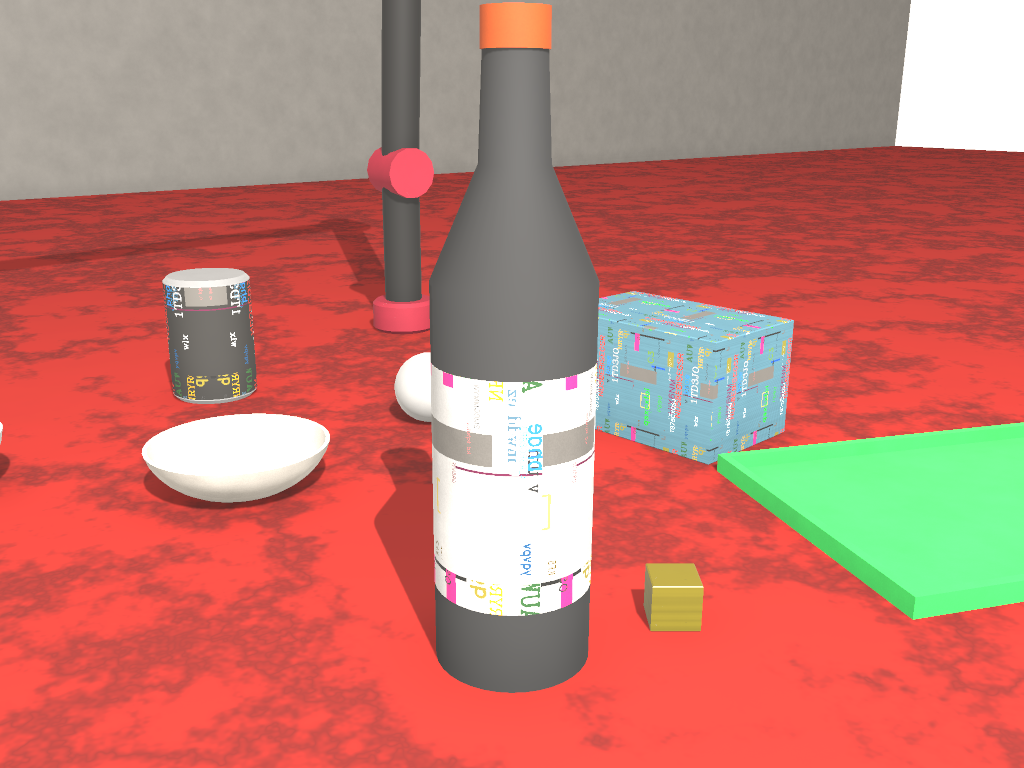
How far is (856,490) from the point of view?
68.5 centimetres

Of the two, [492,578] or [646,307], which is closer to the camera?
[492,578]

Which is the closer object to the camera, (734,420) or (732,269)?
(734,420)

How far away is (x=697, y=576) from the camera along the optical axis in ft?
1.686

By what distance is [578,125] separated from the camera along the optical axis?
362.6 cm

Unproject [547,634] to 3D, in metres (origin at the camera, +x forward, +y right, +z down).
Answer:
(0.454, 0.016, 0.115)

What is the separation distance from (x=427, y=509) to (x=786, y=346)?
1.053 ft

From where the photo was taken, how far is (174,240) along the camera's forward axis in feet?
5.953

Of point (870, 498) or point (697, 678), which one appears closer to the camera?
point (697, 678)

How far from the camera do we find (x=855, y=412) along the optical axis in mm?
861

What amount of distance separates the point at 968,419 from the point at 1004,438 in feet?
0.193

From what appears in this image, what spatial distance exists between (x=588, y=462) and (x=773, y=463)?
325mm

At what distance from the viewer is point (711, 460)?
740mm

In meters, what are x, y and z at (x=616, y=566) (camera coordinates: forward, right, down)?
(0.581, 0.061, 0.107)

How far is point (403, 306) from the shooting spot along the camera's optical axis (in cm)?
111.7

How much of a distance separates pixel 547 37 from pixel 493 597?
0.242 meters

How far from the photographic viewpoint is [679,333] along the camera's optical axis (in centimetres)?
73.6
